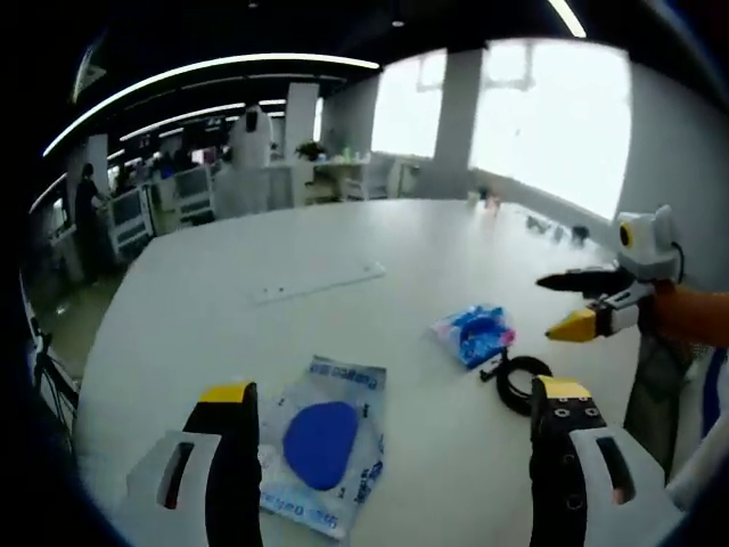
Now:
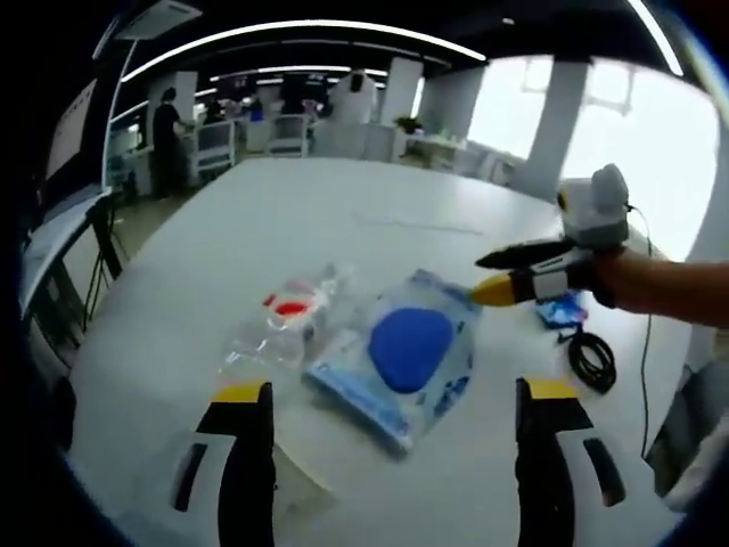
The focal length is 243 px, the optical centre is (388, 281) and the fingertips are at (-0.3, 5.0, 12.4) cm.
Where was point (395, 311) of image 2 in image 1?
[300, 413]
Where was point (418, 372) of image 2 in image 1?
[333, 468]
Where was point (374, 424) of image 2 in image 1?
[305, 525]
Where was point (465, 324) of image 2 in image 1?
[369, 406]
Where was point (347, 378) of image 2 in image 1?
[274, 491]
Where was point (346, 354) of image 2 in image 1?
[267, 469]
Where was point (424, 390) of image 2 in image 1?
[342, 484]
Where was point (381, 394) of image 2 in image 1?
[306, 496]
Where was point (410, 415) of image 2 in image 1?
[336, 509]
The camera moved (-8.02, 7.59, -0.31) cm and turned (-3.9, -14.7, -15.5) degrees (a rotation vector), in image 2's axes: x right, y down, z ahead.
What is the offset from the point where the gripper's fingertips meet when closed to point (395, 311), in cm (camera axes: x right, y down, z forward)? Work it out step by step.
Match in image 1: (300, 413)
Lens distortion: too large to triangulate
Estimated depth ≈ 26.7 cm
Right of the camera ≈ 0.9 cm
Down from the camera ≈ 3.4 cm
From the fingertips = (right, down, depth) - fingertips = (0.9, 3.4, 26.7) - (-0.3, 5.0, 12.4) = (1.2, -1.6, 14.3) cm
Is that point where the fingertips would close? no
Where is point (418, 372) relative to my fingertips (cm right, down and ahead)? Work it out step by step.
Match in image 1: (333, 468)
Lens distortion: too large to triangulate
Estimated depth ≈ 21.3 cm
Right of the camera ≈ 2.8 cm
Down from the camera ≈ 8.4 cm
From the fingertips = (right, down, depth) - fingertips = (2.8, 8.4, 21.3) - (-0.3, 5.0, 12.4) = (3.1, 3.4, 8.9) cm
Is that point where the fingertips would close? no
